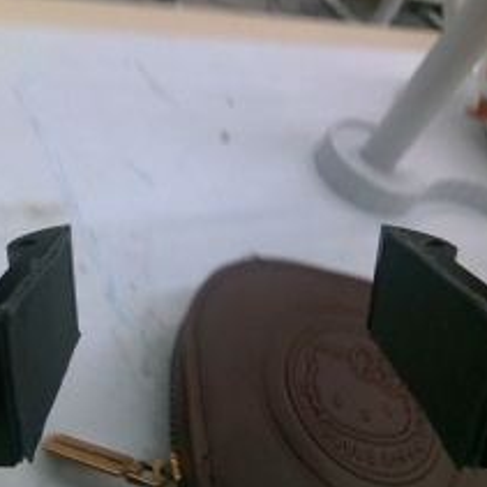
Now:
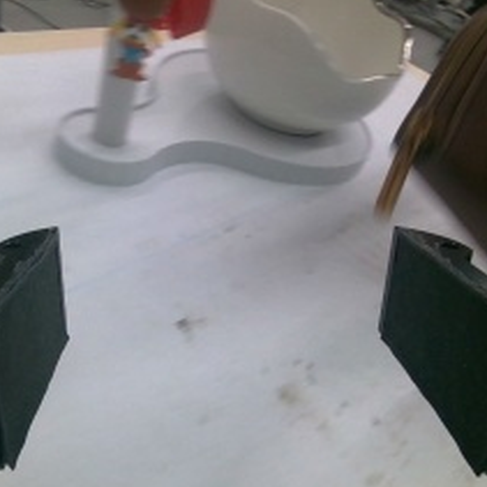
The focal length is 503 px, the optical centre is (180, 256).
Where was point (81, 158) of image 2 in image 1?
[355, 178]
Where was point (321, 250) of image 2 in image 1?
out of view
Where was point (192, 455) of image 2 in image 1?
out of view
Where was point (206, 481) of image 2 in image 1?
out of view
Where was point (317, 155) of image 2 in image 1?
out of view
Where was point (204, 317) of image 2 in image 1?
hidden
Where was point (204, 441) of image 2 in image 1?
out of view
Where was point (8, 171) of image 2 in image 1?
[274, 177]
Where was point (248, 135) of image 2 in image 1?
out of view
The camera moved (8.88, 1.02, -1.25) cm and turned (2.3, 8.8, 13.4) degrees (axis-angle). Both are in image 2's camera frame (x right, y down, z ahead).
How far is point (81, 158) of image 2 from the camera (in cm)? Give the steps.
Match in image 1: (355, 178)
Lens distortion: small
Without the rotation = (355, 178) rotated by (-2.3, -8.8, -13.4) degrees = (253, 173)
Disparity in x = 253 - 81 = 172 px
Pixels from centre = 253 - 180 = 73 px
Depth = (focal length * move right - pixels from centre * move ahead) / disparity = (503 * 8.88 - 73 * (-1.25)) / 172 = (4466.64 - (-91.25)) / 172 = 4557.89 / 172 = 26.5 cm
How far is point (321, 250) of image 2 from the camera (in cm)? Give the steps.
Match in image 1: out of view, so can't triangulate
Estimated depth ~ 28.2 cm
